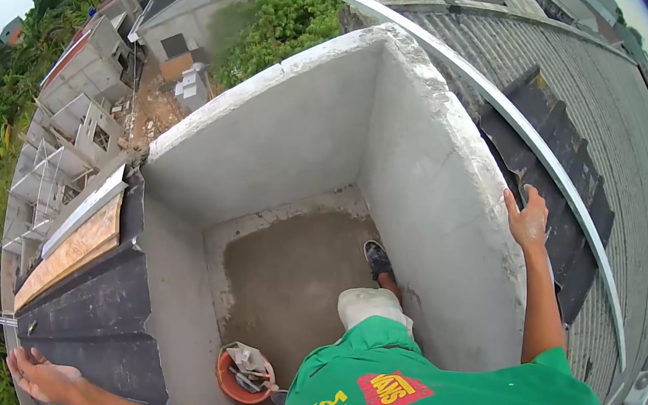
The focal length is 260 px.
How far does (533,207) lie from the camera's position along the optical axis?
0.361 meters

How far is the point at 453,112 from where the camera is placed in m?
0.547

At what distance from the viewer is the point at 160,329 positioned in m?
0.713

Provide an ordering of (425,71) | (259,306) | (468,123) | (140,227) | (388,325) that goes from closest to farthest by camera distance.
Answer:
(388,325)
(468,123)
(425,71)
(140,227)
(259,306)

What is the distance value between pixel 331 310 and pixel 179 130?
1.055 meters

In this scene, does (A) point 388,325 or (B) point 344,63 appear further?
(B) point 344,63

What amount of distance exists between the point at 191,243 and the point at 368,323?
1029 millimetres

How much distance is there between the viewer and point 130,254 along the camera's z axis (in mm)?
616

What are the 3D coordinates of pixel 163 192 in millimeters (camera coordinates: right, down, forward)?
(-633, -43, 905)

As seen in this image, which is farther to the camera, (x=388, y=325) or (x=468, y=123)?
(x=468, y=123)

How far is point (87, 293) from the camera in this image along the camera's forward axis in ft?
2.215

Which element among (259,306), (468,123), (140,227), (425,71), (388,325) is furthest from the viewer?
(259,306)

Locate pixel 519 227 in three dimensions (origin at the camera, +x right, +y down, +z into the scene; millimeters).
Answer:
(344, 40, 367)

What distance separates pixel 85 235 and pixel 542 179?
70.57 inches

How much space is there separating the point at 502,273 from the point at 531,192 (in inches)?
6.70

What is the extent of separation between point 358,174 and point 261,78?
0.788 meters

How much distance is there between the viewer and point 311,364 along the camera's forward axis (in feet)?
1.600

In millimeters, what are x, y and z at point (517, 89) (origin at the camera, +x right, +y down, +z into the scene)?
(853, -489, 835)

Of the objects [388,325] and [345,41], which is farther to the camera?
[345,41]

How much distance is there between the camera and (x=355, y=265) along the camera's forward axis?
4.285 feet

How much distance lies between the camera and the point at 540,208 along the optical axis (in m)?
0.360

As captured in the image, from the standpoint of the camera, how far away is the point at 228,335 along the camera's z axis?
1193 millimetres

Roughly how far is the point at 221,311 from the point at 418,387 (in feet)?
4.213
